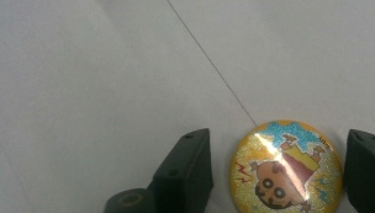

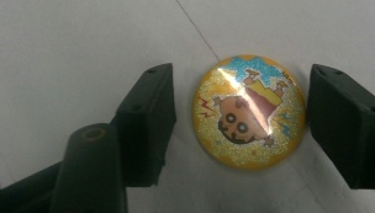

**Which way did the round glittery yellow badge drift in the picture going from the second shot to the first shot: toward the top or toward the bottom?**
Toward the bottom

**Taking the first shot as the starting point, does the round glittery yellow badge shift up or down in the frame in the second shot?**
Up

